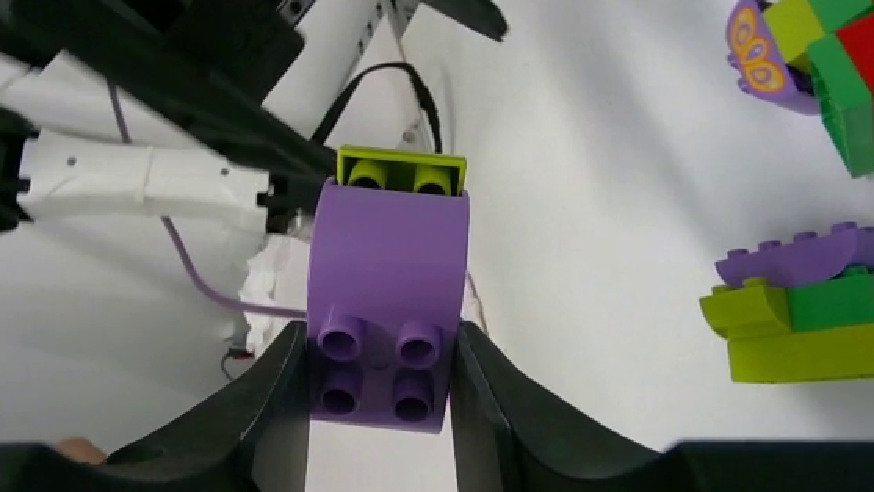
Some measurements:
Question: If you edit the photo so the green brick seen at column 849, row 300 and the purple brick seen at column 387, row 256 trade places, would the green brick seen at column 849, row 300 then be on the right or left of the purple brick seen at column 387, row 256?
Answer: Left

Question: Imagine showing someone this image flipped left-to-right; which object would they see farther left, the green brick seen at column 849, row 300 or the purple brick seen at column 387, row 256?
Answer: The green brick

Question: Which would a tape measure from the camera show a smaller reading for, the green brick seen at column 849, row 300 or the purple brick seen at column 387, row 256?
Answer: The purple brick

